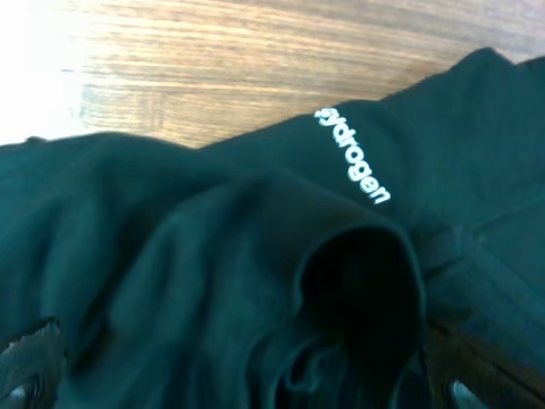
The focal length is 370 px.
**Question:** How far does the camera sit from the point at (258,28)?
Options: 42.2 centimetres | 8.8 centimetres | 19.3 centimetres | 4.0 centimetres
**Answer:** 19.3 centimetres

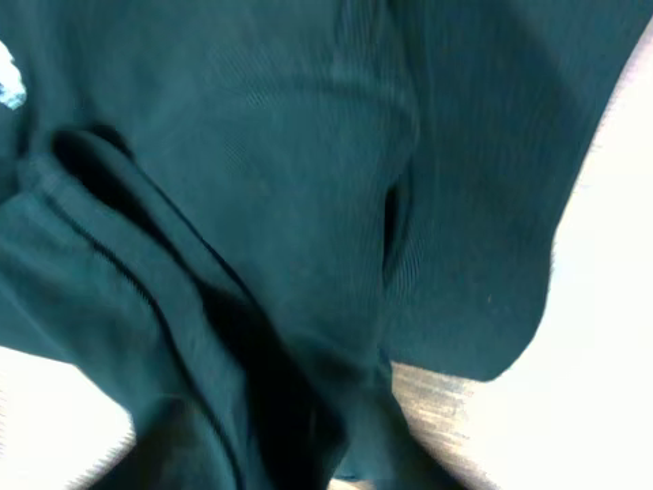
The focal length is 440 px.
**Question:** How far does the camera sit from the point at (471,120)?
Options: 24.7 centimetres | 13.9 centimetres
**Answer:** 13.9 centimetres

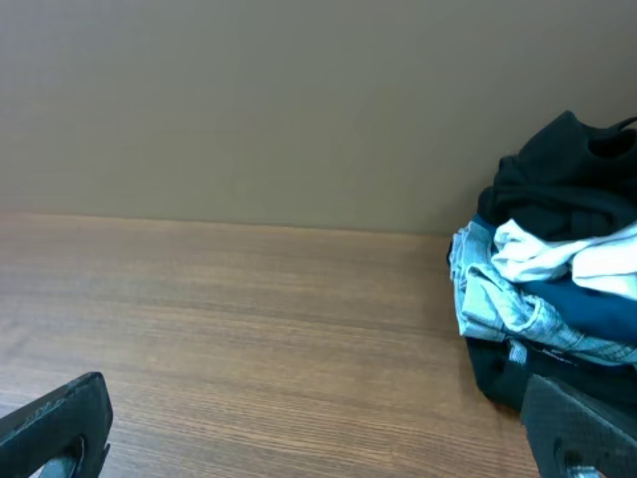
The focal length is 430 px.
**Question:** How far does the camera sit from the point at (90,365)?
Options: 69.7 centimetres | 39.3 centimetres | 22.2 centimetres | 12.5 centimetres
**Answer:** 39.3 centimetres

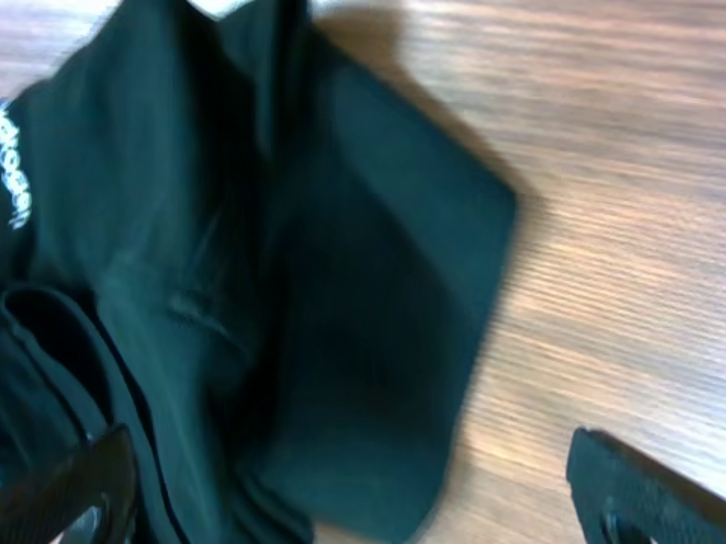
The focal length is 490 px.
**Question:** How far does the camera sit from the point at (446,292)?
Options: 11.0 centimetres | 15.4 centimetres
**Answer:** 15.4 centimetres

